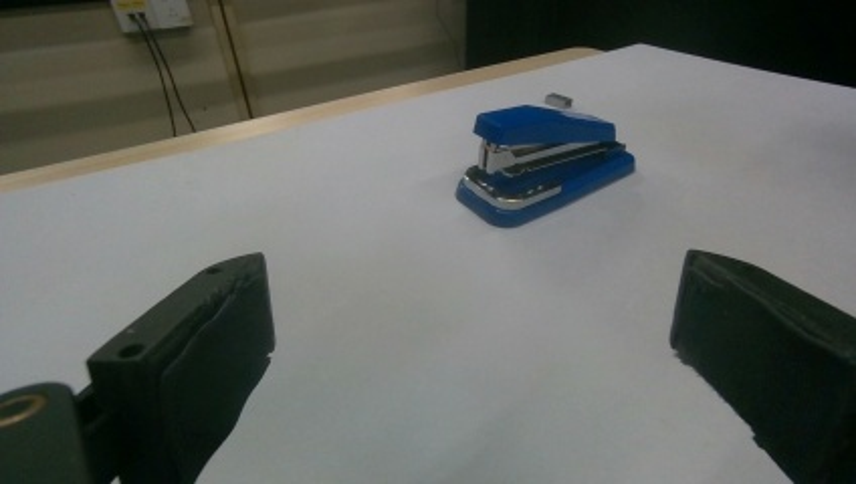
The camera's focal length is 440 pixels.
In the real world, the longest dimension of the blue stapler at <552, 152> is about 0.110 m.
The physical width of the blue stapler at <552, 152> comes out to 0.069 m.
